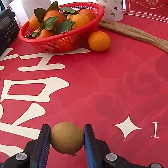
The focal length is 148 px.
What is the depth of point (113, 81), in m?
0.189
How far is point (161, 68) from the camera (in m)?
0.178
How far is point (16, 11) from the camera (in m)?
0.357
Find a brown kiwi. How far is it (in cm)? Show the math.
Pixel: (67, 137)
Edge pixels: (62, 154), (71, 122)
Span in pixels = sqrt((71 - 62)^2 + (154 - 122)^2) = 33 px
Real span ≈ 2.5 cm
Depth = focal length * real span / span in pixels = 148 * 2.5 / 33 = 11.2 cm
